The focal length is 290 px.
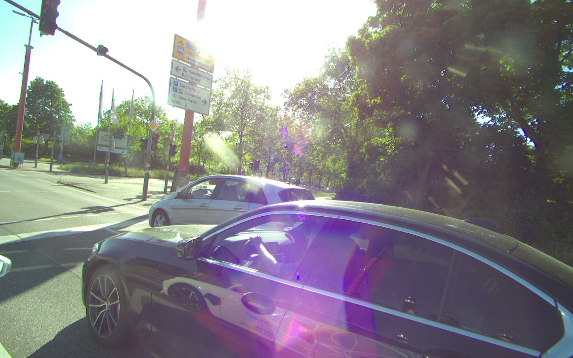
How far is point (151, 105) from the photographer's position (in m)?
39.6

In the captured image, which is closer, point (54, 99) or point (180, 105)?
point (180, 105)

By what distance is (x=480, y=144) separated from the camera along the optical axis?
14.2 meters

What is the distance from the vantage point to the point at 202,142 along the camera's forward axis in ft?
186

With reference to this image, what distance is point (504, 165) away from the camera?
14.7 metres

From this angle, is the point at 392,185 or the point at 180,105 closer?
the point at 180,105

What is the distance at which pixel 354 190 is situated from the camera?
17.7m

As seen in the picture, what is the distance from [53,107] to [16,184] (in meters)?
51.5

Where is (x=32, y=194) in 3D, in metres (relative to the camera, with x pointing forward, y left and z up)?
(11.25, 9.75, -0.27)

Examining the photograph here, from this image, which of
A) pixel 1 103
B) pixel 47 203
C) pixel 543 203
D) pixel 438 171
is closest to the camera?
pixel 47 203

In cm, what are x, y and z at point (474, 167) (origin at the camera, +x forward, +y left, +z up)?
(1504, -954, 94)

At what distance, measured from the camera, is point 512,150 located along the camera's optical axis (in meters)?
11.2

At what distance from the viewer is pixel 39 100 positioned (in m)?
52.9

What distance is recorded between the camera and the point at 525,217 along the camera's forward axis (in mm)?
11002

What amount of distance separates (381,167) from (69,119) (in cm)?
6405

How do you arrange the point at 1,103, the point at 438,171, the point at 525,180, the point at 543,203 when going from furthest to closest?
the point at 1,103 → the point at 438,171 → the point at 525,180 → the point at 543,203

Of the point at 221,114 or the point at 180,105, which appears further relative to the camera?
the point at 221,114

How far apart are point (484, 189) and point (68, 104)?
69235 millimetres

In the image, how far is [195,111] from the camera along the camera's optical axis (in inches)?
525

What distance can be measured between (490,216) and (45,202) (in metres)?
16.3

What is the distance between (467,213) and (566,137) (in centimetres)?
420

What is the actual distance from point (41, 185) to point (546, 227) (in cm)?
2181

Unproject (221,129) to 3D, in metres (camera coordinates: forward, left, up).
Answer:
(33.69, 7.54, 6.28)
